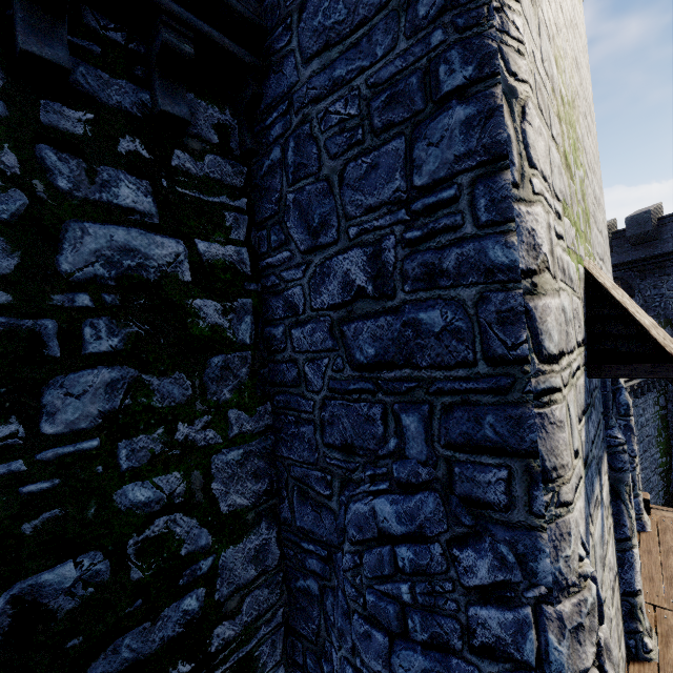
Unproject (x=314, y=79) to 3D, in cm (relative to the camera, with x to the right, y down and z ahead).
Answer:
(-22, -264, 346)

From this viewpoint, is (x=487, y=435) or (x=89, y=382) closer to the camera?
(x=487, y=435)

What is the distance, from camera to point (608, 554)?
376cm

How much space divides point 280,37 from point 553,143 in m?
3.16

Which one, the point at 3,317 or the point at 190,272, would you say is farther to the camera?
the point at 190,272

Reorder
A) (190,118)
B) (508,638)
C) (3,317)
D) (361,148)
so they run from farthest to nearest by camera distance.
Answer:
(190,118)
(361,148)
(3,317)
(508,638)

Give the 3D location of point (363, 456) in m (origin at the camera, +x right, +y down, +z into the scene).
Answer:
(0.26, 1.16, 3.24)

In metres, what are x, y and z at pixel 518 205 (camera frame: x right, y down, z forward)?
(1.30, -0.94, 2.41)

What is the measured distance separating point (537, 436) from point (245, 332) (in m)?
3.08

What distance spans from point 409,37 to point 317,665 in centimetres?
631

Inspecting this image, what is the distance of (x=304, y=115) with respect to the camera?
358 cm

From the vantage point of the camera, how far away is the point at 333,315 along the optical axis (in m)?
3.42

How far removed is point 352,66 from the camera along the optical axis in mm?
3127

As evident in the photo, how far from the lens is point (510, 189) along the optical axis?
2.39 metres

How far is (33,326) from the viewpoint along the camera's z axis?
2.61 m

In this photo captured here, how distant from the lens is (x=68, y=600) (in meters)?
2.63

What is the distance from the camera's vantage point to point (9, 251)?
254cm

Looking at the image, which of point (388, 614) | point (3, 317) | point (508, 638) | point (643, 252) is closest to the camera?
point (508, 638)

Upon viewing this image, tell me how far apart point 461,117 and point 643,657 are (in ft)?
21.6

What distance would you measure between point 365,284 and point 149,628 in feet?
12.0

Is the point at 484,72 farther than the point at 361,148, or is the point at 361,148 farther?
the point at 361,148

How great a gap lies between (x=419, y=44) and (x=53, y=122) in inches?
121

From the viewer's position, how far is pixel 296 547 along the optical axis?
398 cm
